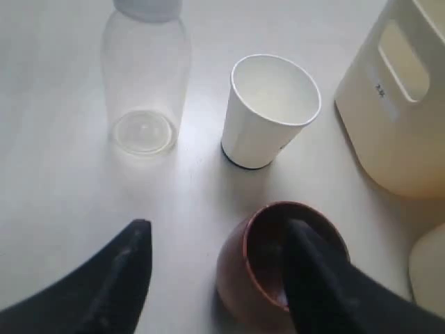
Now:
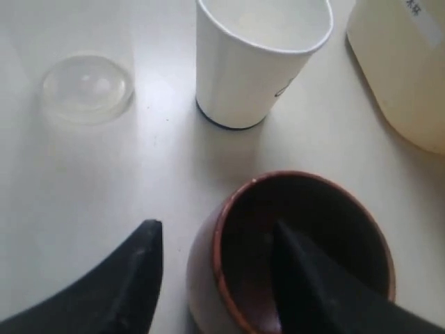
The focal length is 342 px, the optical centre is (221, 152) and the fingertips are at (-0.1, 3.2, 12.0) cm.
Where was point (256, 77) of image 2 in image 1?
[268, 137]
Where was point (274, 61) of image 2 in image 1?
[281, 129]
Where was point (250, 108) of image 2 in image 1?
[261, 156]
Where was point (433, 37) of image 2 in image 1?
[393, 114]
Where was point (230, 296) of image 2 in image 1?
[253, 275]
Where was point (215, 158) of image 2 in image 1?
[235, 190]
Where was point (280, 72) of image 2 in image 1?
[284, 135]
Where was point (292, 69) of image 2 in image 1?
[292, 134]
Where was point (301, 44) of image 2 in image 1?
[298, 118]
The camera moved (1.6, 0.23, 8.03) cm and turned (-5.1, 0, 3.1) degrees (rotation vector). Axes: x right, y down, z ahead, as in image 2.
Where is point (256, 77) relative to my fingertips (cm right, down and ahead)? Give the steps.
Same point in image 1: (268, 137)
Lens distortion: small
Without the rotation = (268, 137) rotated by (5.1, 0, -3.1) degrees = (267, 104)
Parallax in y = 104 − 77 = 27 px
Pixels from centre = 104 − 152 = -48 px
Depth = (focal length × move down − pixels from centre × move ahead) ÷ parallax = (342 × 0.23 − (-48) × 8.03) ÷ 27 = (78.66 − (-385.44)) ÷ 27 = 464.1 ÷ 27 = 17.2 cm
Right of the camera = (x − centre x) × depth ÷ focal length = (256 − 221) × 17.2 ÷ 342 = 1.8 cm
Down from the camera = (y − centre y) × depth ÷ focal length = (77 − 152) × 17.2 ÷ 342 = -3.8 cm
From the fingertips = (right, down, depth) − fingertips = (1.8, -3.8, 17.2) − (-0.1, 3.2, 12.0) = (1.9, -7.0, 5.2) cm
If I closed now, would that point be between the fingertips? no
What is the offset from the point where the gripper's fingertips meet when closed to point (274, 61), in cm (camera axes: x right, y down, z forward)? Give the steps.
Same point in image 1: (281, 129)
Lens distortion: small
Without the rotation = (281, 129) rotated by (5.1, 0, -3.1) degrees = (279, 95)
Parallax in y = 95 − 61 = 34 px
Pixels from centre = 95 − 152 = -57 px
Depth = (focal length × move down − pixels from centre × move ahead) ÷ parallax = (342 × 0.23 − (-57) × 8.03) ÷ 34 = (78.66 − (-457.71)) ÷ 34 = 536.37 ÷ 34 = 15.8 cm
Right of the camera = (x − centre x) × depth ÷ focal length = (274 − 221) × 15.8 ÷ 342 = 2.4 cm
Down from the camera = (y − centre y) × depth ÷ focal length = (61 − 152) × 15.8 ÷ 342 = -4.2 cm
From the fingertips = (right, down, depth) − fingertips = (2.4, -4.2, 15.8) − (-0.1, 3.2, 12.0) = (2.5, -7.4, 3.8) cm
If I closed now, would that point be between the fingertips? no
